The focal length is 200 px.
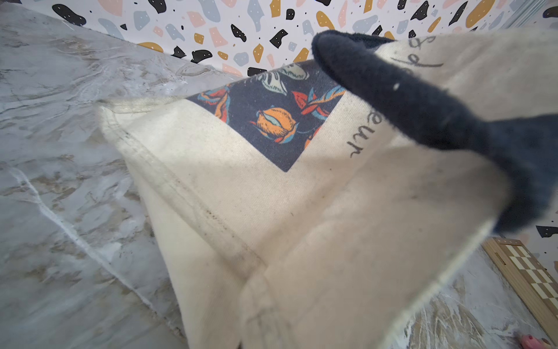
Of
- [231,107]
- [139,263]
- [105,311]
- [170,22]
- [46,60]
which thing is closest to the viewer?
[231,107]

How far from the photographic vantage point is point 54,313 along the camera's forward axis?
0.154 metres

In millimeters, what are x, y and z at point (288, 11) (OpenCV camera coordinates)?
(30, -368, 455)

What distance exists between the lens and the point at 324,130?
0.127 m

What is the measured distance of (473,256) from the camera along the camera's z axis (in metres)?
0.421

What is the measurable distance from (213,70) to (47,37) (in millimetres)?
269

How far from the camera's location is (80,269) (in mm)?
174

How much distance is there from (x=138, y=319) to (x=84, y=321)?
3.7 cm

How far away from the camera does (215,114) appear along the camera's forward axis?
0.429 ft

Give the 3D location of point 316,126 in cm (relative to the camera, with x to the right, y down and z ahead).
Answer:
(2.7, -3.4, 12.9)

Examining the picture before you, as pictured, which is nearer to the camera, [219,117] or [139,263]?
[219,117]

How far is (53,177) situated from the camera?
0.686 ft

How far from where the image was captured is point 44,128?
0.775ft

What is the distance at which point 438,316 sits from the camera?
29.0 centimetres

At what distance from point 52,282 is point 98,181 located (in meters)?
0.099

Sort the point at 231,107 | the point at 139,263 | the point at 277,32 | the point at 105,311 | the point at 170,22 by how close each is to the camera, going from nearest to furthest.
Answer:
the point at 231,107
the point at 105,311
the point at 139,263
the point at 170,22
the point at 277,32

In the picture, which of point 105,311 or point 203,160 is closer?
point 203,160

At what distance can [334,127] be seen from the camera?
127 mm

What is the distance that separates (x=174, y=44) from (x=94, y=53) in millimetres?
165

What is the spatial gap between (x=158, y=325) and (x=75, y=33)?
49.2 centimetres

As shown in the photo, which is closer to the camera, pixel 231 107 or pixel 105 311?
pixel 231 107

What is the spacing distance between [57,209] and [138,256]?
0.090m

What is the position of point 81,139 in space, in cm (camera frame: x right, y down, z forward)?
(-24.3, -5.0, 24.5)
